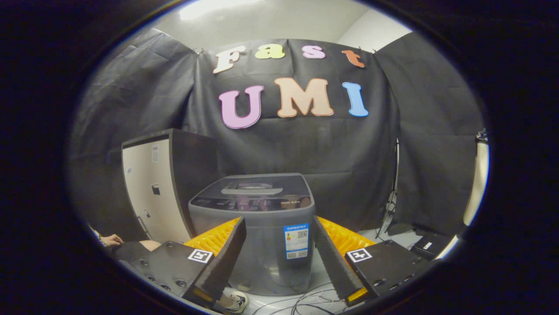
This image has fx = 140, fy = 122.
camera range to the surface at [203, 102] - 783 millimetres
camera-to-surface at [343, 206] distance - 831 millimetres
farther from viewpoint the washer @ [262, 236] vs the surface at [265, 175] - the surface at [265, 175]
larger camera distance the surface at [245, 177] or the surface at [300, 102] - the surface at [300, 102]
the surface at [281, 178] or the surface at [310, 187] in front - the surface at [281, 178]
